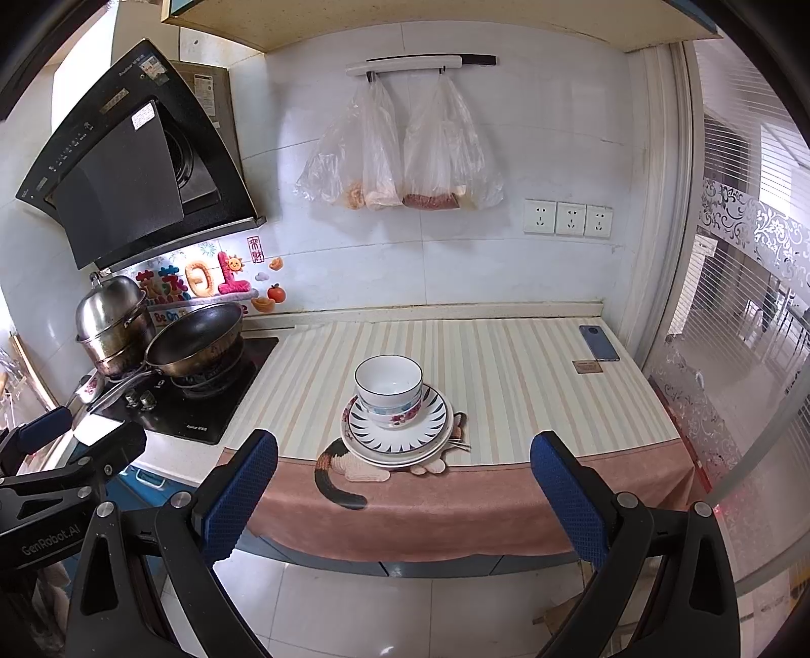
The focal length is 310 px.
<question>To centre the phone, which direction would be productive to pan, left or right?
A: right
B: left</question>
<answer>A: right</answer>
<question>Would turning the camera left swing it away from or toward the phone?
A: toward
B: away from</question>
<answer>B: away from</answer>
